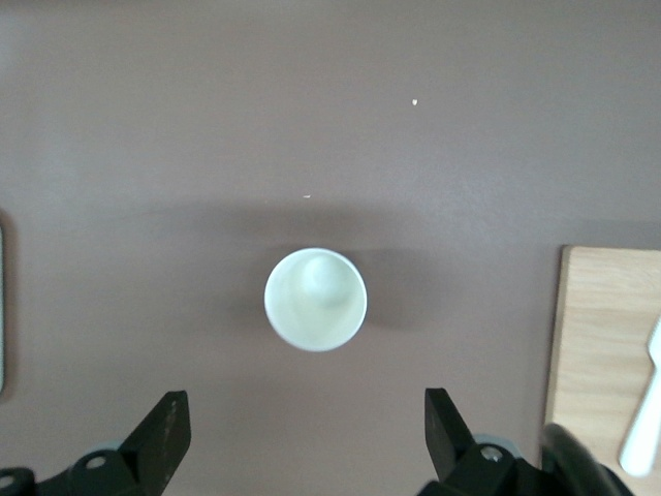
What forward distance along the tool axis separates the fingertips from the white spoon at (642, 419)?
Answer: 15.9 centimeters
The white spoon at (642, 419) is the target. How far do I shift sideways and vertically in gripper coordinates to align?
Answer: 27.5 centimeters right and 10.3 centimeters down
